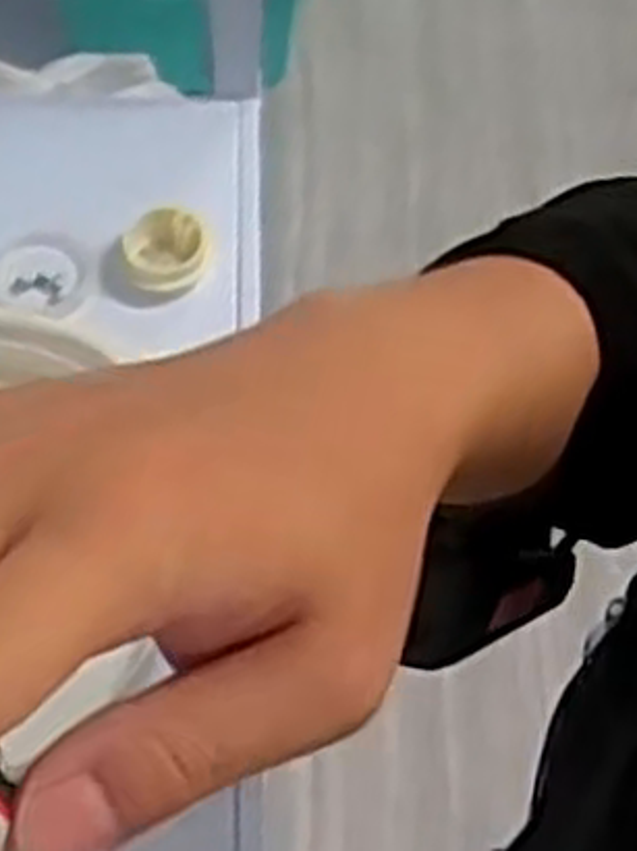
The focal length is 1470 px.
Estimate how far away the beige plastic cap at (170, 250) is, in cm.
74.6
